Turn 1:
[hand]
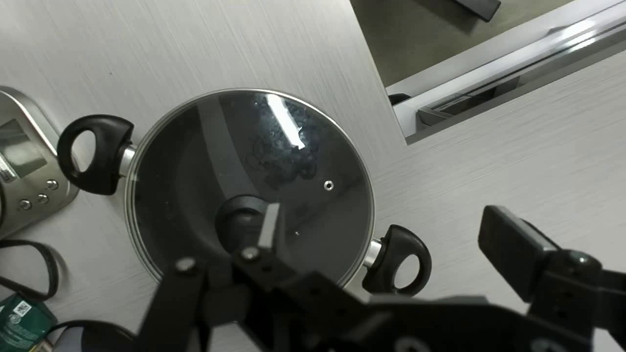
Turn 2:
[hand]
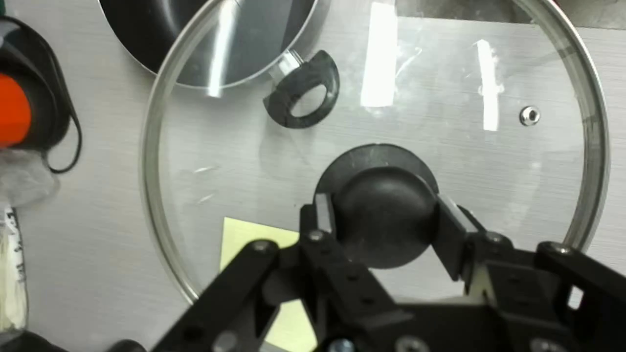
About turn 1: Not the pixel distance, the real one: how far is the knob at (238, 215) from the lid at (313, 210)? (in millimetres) 71 mm
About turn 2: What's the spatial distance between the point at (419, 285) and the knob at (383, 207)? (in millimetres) 348 mm
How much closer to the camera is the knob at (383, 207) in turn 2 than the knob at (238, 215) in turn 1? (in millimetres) 163 mm
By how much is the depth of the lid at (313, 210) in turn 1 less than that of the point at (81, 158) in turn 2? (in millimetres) 206 mm
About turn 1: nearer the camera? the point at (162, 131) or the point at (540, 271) the point at (540, 271)
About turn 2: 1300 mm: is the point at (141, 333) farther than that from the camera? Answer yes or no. no
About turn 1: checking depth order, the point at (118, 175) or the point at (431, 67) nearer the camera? the point at (118, 175)
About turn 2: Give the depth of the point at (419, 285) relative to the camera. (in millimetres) 457 mm
